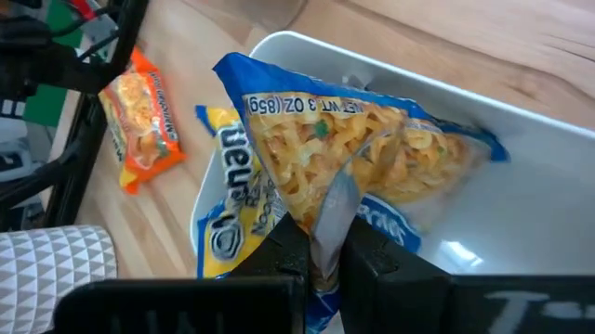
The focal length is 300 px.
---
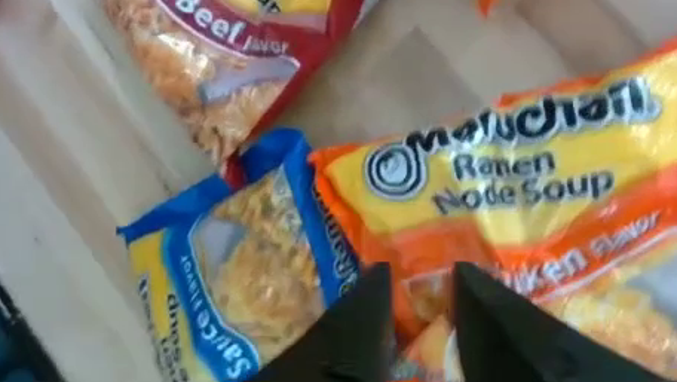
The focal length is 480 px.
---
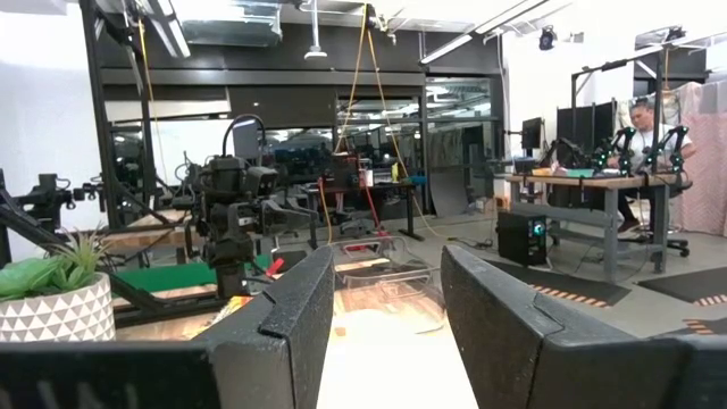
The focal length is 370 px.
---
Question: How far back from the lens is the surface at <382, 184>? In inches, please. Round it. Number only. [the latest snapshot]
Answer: 185

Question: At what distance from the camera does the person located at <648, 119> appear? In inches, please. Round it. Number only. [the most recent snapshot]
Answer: 125

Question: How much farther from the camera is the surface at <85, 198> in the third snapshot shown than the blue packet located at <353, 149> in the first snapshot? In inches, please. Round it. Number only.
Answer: 79

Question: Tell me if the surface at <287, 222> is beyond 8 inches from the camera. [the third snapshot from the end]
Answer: Nope.

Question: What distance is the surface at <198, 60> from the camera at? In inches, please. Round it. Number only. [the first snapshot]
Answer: 13

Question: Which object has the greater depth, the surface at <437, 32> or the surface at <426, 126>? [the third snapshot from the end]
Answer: surface at <437, 32>

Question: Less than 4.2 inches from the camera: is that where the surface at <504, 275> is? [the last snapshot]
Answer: Yep.

